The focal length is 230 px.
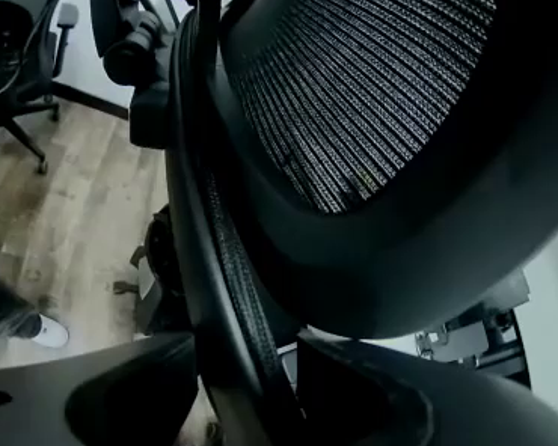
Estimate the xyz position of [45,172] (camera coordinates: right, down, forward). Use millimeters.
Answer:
(-1081, -237, 734)

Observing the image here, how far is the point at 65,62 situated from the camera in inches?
30.44

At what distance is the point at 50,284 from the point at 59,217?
0.30 m

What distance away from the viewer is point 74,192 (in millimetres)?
820

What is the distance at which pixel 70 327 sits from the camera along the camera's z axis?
1.992 feet

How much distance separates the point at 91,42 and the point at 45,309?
131.8cm

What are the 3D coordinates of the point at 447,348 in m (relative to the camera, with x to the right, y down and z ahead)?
(0.714, 0.522, 0.789)

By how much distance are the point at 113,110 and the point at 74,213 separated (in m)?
0.76

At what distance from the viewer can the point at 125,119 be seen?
1208 millimetres

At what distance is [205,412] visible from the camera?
0.81 metres

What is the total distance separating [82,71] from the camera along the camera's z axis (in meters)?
0.86

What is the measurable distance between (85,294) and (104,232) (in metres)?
0.30

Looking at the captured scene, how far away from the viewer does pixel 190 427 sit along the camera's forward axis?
73.3 centimetres

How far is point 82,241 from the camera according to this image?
2.526ft

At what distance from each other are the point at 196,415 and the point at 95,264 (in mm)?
790

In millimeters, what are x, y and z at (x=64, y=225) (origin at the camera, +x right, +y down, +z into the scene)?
(-921, 14, 735)

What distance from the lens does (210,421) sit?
31.35 inches
